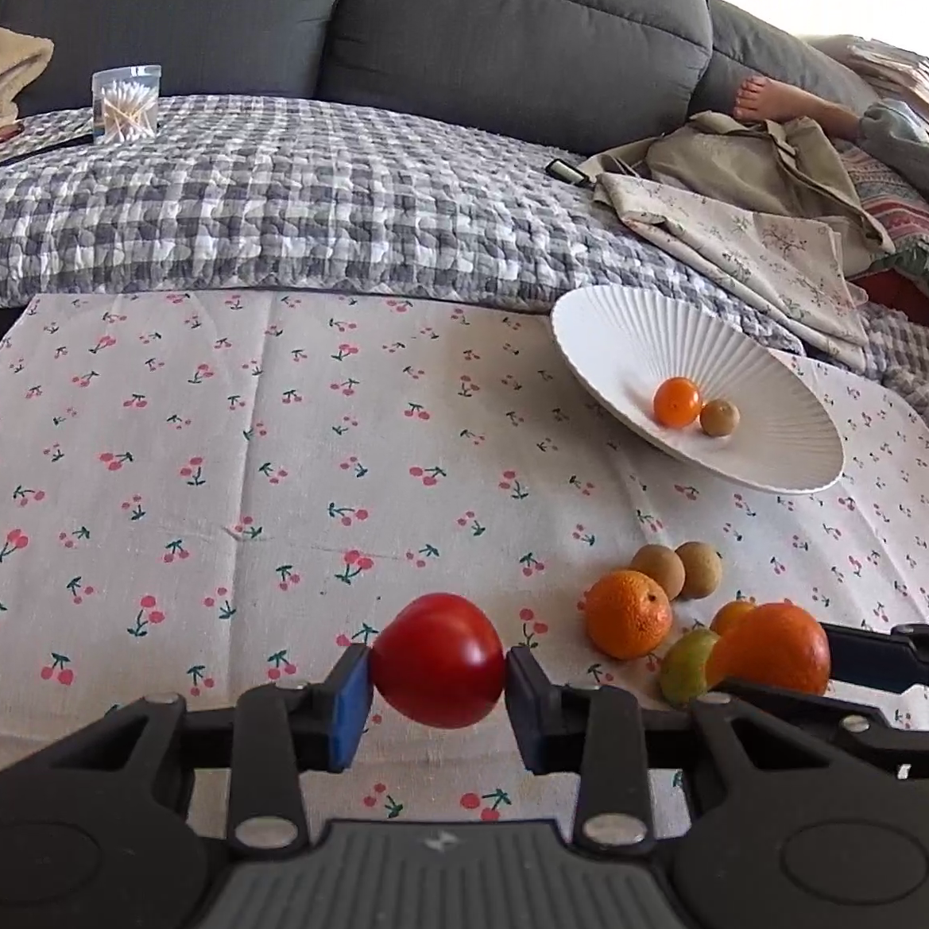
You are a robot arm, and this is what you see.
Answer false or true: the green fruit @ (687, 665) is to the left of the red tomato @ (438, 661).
False

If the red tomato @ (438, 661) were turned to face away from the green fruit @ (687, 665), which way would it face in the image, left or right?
Left

